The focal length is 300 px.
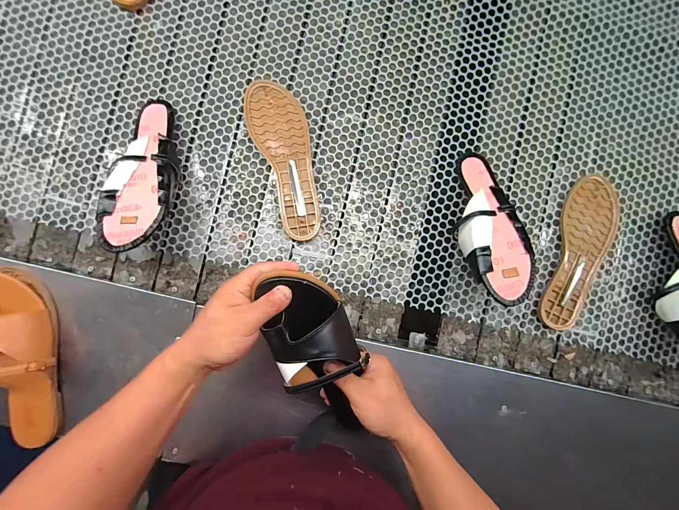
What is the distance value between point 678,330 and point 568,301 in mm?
157

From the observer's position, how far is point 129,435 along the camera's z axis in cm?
26.0

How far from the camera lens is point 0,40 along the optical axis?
0.471 meters

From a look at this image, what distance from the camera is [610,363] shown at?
1.604 ft

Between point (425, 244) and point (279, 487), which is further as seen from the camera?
point (425, 244)

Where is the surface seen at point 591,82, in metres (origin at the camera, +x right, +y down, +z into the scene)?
(0.424, -0.290, 0.498)

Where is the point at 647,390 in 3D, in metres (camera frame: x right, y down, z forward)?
(0.510, 0.225, 0.491)

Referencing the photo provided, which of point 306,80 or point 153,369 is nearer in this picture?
point 153,369

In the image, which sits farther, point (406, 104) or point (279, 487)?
point (406, 104)

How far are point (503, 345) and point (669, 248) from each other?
31.5cm

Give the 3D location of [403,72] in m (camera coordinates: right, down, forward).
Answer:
(0.106, -0.304, 0.493)

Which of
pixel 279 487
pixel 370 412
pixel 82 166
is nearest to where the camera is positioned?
pixel 279 487

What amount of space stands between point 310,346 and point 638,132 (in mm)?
651

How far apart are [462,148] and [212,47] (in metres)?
0.442

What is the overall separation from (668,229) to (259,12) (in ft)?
2.477

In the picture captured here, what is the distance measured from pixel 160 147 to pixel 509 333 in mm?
618

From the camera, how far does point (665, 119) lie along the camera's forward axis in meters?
0.502

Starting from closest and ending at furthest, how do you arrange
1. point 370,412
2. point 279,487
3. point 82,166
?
point 279,487 < point 370,412 < point 82,166

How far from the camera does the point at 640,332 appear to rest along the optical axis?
1.618ft

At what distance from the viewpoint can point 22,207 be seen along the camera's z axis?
46.7cm

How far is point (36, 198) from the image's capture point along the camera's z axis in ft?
1.535

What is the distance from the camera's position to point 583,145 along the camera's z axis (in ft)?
1.629

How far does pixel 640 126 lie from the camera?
502 mm
